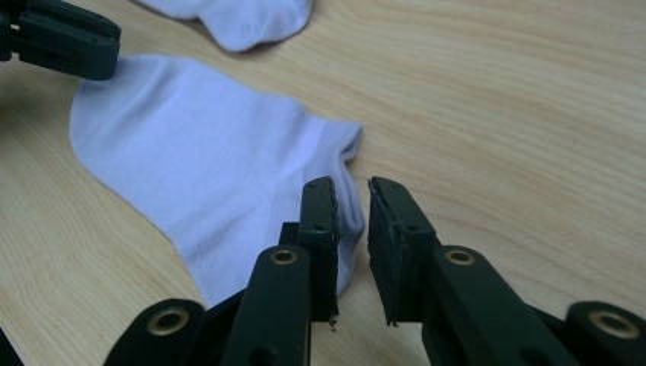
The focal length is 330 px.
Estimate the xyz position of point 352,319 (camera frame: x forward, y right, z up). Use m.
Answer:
(0.115, 0.011, -0.048)

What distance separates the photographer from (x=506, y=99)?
15.0 centimetres

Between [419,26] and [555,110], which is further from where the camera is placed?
[419,26]

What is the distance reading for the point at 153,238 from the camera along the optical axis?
0.14 meters

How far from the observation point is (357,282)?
110mm

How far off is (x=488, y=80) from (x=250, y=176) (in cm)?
11.9

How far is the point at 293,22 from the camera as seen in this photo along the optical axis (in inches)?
7.52

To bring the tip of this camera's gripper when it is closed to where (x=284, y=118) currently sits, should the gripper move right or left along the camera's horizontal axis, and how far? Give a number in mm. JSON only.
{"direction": "left", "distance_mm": 27}

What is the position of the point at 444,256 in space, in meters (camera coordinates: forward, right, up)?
(0.068, 0.025, -0.015)

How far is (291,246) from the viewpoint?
0.238 ft

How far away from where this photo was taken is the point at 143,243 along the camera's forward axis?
14.2 centimetres

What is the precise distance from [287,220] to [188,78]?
0.380 feet

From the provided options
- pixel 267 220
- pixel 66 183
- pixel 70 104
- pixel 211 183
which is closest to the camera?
pixel 267 220

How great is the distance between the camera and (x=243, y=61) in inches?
7.39

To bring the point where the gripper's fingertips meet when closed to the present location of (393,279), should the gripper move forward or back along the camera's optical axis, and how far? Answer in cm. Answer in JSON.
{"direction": "back", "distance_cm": 3.7}

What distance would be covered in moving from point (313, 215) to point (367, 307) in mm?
56

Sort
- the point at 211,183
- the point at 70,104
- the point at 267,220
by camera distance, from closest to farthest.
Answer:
the point at 267,220
the point at 211,183
the point at 70,104

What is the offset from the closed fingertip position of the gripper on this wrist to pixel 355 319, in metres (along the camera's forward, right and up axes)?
(0.003, 0.003, -0.041)

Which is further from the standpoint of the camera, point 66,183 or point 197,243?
point 66,183

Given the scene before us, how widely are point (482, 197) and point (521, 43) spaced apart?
91 mm

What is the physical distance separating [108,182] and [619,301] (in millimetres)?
211

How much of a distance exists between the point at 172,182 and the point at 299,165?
63 millimetres

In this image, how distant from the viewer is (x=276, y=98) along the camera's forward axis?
16.6 cm

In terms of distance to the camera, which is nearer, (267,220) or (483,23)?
(267,220)

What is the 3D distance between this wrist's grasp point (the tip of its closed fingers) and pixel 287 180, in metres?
0.03

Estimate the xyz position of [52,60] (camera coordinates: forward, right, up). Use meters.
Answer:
(0.166, -0.136, 0.062)

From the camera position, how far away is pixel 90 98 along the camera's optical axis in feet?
0.61
